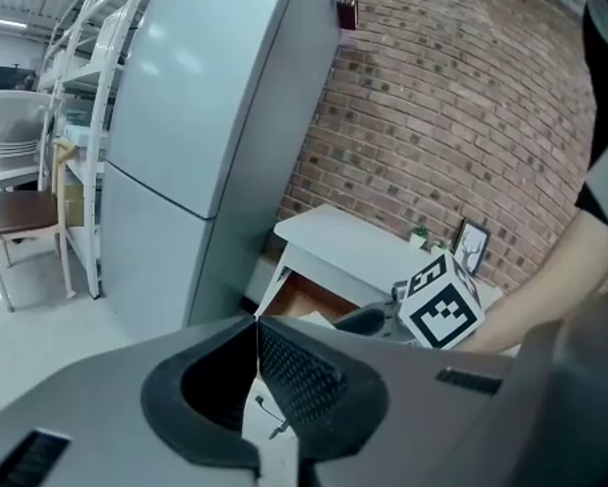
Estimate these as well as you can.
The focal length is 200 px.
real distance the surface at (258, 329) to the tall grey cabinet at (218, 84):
43.3 cm
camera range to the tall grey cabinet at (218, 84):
30.1 cm
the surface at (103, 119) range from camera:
37.4 cm
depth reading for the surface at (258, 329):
10.3 cm
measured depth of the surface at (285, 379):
9.0 cm
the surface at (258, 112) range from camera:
39.2 cm
